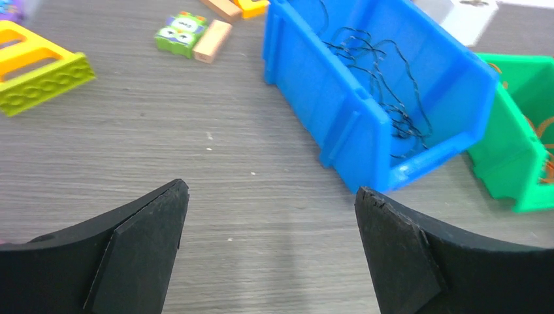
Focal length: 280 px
Q1. Say the depth of the blue bin located at (326,91). Use mm. No need to be exact. Spell it out.
A1. two hundred sixty-three millimetres

Q2. Compute the distance between the fingertips and the green owl block located at (178,37). Use mm. No need to be exact. Spell it out.
A2. three hundred six millimetres

Q3. Forward gap along the tool axis between gripper tips and the green bin located at (512,157), in mm? No need to be exact. Spell it out.
A3. one hundred four millimetres

Q4. Tell me the distance from the camera to the wooden block located at (210,42). Use mm. No need to be exact. Spell it out.
A4. three hundred seventy-four millimetres

Q5. Left/right offset of the blue bin located at (326,91) with respect to the end effector, in mm? No need to be exact. Spell it out.
A5. fifty millimetres to the right

